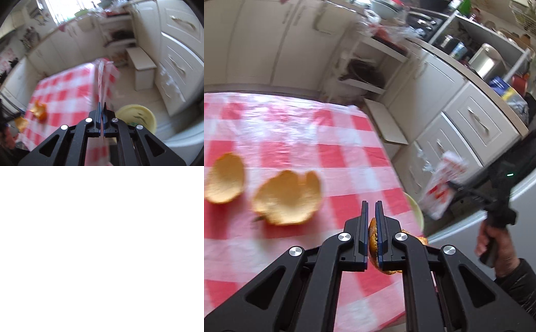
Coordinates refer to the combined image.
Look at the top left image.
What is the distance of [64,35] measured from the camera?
84.1 cm

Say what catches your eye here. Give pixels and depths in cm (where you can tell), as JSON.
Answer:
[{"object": "flat white-and-red paper wrapper", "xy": [102, 81]}, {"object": "pale yellow round bin", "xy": [137, 118], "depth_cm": 43.2}]

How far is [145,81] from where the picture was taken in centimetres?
60.8

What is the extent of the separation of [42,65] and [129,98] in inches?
62.26

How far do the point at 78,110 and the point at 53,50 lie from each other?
4.001 ft

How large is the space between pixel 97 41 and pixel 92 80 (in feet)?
2.820

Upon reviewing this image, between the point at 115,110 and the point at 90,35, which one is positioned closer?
the point at 115,110

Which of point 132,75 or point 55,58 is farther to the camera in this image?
point 55,58

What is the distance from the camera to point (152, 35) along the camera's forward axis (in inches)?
15.32

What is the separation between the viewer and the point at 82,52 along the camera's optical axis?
107.1cm

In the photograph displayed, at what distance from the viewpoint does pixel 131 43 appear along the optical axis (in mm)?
777

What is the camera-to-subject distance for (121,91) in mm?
743

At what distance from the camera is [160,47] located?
364 mm

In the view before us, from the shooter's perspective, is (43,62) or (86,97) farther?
(43,62)

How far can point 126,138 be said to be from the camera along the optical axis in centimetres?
5.2

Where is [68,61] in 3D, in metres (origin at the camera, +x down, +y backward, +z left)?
(-0.399, -1.192, 0.561)

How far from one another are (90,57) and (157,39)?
96.6 centimetres

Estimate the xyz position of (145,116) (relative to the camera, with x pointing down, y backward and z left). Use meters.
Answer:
(0.165, -0.354, -0.238)
